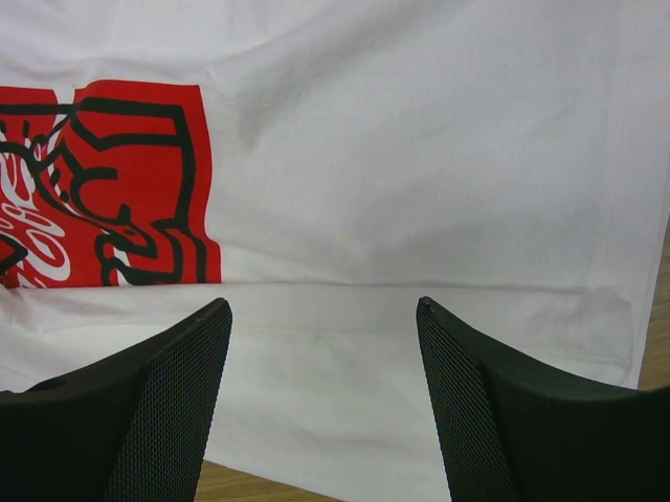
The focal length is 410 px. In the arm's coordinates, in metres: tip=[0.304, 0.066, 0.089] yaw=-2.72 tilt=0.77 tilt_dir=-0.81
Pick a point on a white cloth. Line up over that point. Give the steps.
White cloth: at (419, 189)
Spot straight below the gripper: (369, 268)
Gap right in the image ≈ 0.026 m
Gap up in the image ≈ 0.041 m
Image right, in the arm's axes = (cos(yaw), sin(yaw)) = (cos(-2.72), sin(-2.72)) = (-0.912, -0.409)
Image up, in the arm's axes = (-sin(yaw), cos(yaw)) = (0.409, -0.912)
Move = gap right * image right + gap up * image up = 0.026 * (-0.912, -0.409) + 0.041 * (0.409, -0.912) = (-0.007, -0.048) m
New position = tip + move = (0.304, 0.066) + (-0.007, -0.048) = (0.297, 0.018) m
Length of the move = sqrt((-0.007)^2 + (-0.048)^2) = 0.049 m
Lined up already (within 0.02 m)? 0.049 >= 0.02, so no
